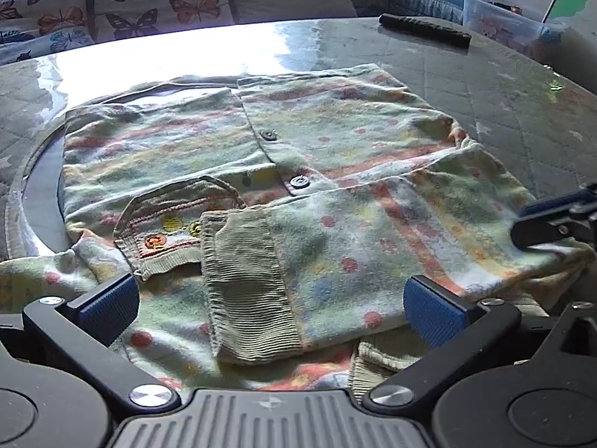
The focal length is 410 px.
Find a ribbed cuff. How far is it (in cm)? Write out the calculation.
Location: (246, 287)
Edges: (206, 296), (281, 276)
Size in the image = √((281 - 206)² + (296 - 276)²) = 78 px
True size ≈ 3.8 cm
Distance = focal length × true size / size in the image = 410 × 3.8 / 78 = 20.0 cm
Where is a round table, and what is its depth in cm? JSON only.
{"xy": [547, 97], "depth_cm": 46.6}
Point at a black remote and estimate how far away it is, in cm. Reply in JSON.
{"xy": [423, 29], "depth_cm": 64.2}
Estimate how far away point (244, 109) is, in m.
0.373
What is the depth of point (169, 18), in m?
1.612
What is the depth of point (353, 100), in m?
0.392
